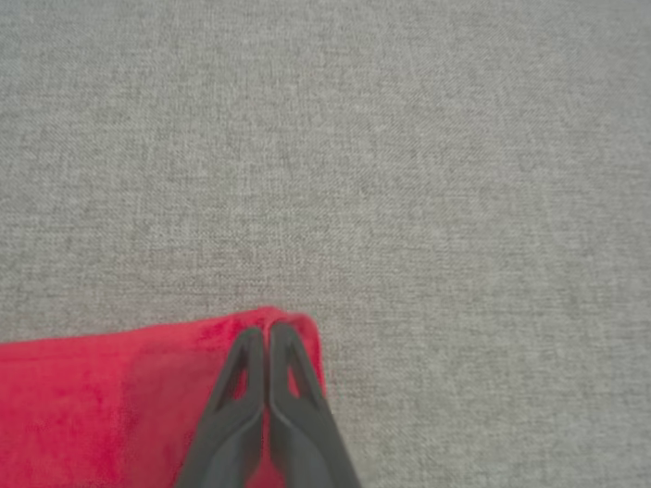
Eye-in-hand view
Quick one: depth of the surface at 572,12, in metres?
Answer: 0.193 m
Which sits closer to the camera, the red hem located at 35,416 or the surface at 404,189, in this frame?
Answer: The red hem located at 35,416
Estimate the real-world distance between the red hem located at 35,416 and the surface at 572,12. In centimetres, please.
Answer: 22.4 cm
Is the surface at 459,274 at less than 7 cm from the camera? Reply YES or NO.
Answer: NO
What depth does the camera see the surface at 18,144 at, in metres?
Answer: 0.121 m
